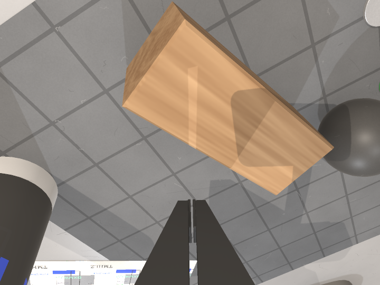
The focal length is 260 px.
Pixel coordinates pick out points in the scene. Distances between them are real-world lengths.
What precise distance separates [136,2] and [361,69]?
5.49 inches

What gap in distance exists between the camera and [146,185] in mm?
192

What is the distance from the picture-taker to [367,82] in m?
0.17

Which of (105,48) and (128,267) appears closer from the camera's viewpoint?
(105,48)

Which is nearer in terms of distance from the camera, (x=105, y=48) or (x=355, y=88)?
(x=105, y=48)

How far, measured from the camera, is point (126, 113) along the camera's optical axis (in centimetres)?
15.6

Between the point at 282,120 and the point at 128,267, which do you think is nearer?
the point at 282,120

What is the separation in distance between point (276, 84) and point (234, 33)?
4.2cm

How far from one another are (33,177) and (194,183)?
10.7 cm

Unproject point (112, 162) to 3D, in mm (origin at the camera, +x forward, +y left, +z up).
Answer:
(176, 52, -13)

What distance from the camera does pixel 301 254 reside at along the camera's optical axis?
285 mm

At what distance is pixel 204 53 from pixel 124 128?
0.08m

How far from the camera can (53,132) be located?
156 mm

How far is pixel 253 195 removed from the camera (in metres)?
0.22

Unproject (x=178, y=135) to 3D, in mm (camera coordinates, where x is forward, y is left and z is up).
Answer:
(115, 5, 3)

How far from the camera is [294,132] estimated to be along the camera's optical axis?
0.12 meters

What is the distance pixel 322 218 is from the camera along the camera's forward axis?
0.25m
